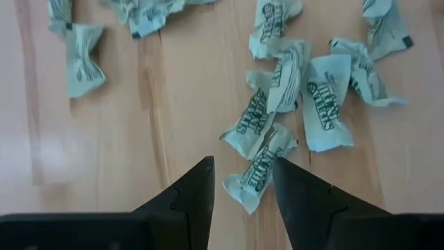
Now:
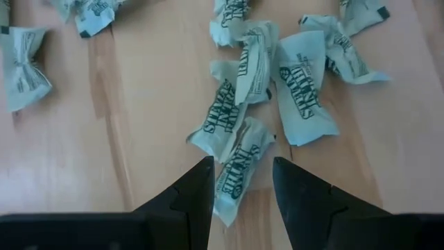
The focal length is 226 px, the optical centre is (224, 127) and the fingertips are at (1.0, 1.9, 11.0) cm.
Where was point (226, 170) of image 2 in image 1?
[253, 167]
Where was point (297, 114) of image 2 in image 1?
[319, 125]
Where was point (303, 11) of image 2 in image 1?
[334, 33]
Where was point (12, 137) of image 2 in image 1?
[68, 119]
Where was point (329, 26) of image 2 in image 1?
[356, 51]
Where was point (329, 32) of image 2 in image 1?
[356, 56]
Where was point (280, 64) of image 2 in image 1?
[309, 79]
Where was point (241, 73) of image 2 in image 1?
[274, 84]
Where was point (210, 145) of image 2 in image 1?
[240, 144]
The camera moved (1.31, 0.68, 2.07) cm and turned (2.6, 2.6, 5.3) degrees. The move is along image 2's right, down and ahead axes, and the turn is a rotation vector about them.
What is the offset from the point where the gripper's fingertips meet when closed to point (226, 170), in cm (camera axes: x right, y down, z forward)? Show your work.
Same point in image 1: (253, 167)
Lens distortion: small
Corrected for the turn = (253, 167) rotated by (-2.6, -2.6, -5.3) degrees = (247, 175)
Parallax in x = 247 - 226 = 21 px
Pixels from centre = 247 - 224 = 23 px
Depth = (focal length * move right - pixels from centre * move ahead) / parallax = (226 * 1.31 - 23 * 2.07) / 21 = (296.06 - 47.61) / 21 = 248.45 / 21 = 11.8 cm
Right of the camera = (x - centre x) * depth / focal length = (226 - 224) * 11.8 / 226 = 0.1 cm
Down from the camera = (y - centre y) * depth / focal length = (170 - 127) * 11.8 / 226 = 2.2 cm
Offset = (right, down, depth) - fingertips = (0.1, 2.2, 11.8) - (1.0, 1.9, 11.0) = (-0.9, 0.3, 0.8) cm
If I closed now, would that point be between the fingertips? maybe
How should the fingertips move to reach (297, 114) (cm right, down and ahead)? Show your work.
Same point in image 1: (319, 125)
Lens distortion: small
Corrected for the turn = (319, 125) rotated by (-2.6, -2.6, -5.3) degrees = (307, 127)
Parallax in y = 127 - 114 = 13 px
Pixels from centre = 127 - 127 = 0 px
Depth = (focal length * move down - pixels from centre * move ahead) / parallax = (226 * 0.68 - 0 * 2.07) / 13 = (153.68 - 0) / 13 = 153.68 / 13 = 11.8 cm
Right of the camera = (x - centre x) * depth / focal length = (297 - 224) * 11.8 / 226 = 3.8 cm
Down from the camera = (y - centre y) * depth / focal length = (114 - 127) * 11.8 / 226 = -0.7 cm
Offset = (right, down, depth) - fingertips = (3.8, -0.7, 11.8) - (1.0, 1.9, 11.0) = (2.8, -2.6, 0.8) cm
If I closed now, would that point be between the fingertips? no
